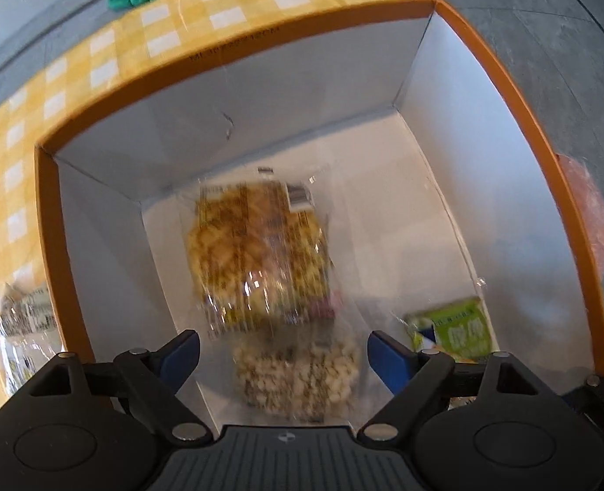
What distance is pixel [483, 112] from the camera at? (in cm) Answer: 13.6
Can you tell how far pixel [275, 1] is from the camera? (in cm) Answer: 24.5
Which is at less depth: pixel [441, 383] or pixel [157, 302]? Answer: pixel [441, 383]
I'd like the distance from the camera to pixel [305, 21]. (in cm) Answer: 11.6
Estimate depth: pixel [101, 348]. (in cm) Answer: 11.2
